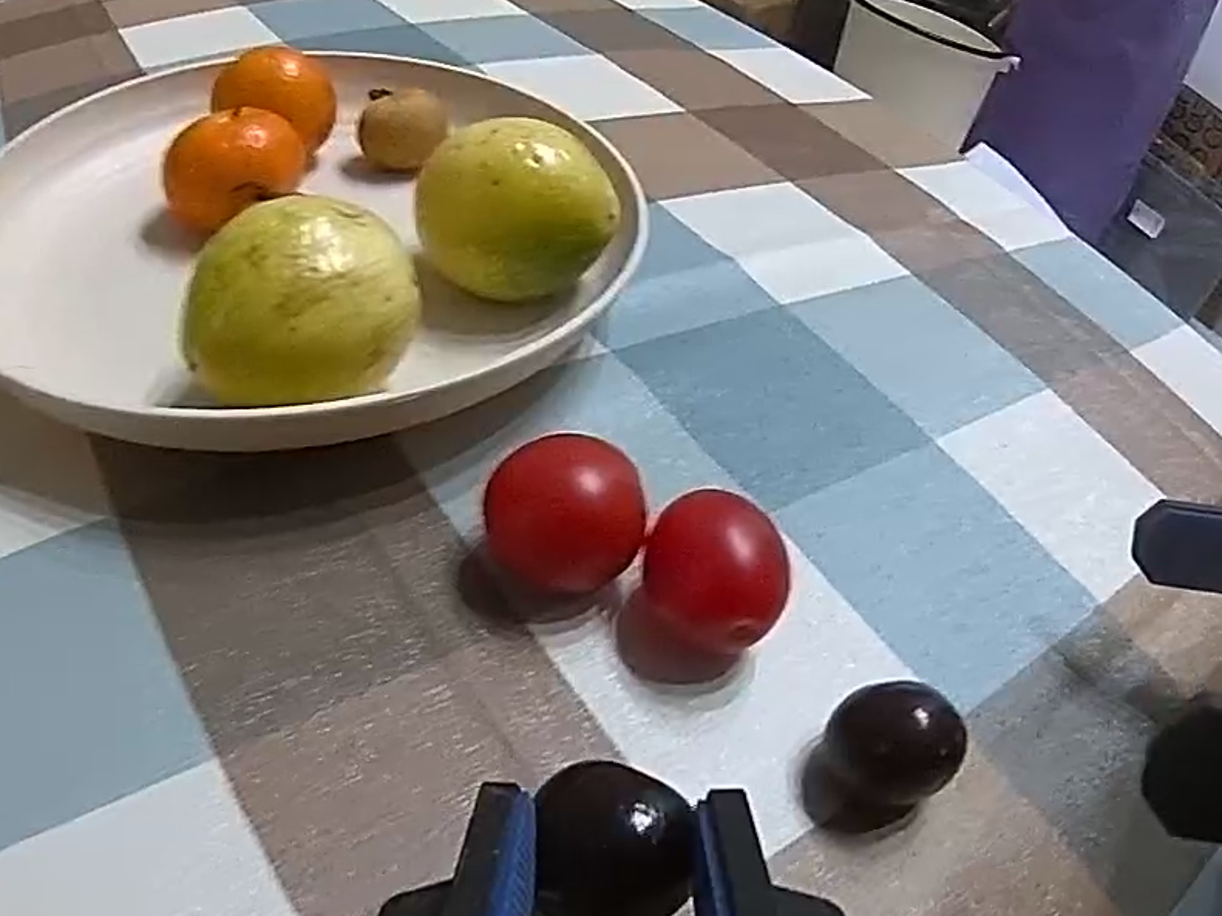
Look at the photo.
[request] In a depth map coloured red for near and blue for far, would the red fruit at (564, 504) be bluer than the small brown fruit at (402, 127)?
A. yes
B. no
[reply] B.
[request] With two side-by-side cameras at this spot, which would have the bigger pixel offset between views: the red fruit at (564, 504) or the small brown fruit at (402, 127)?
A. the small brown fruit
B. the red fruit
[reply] B.
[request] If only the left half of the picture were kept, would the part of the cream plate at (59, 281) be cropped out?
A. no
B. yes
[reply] A.
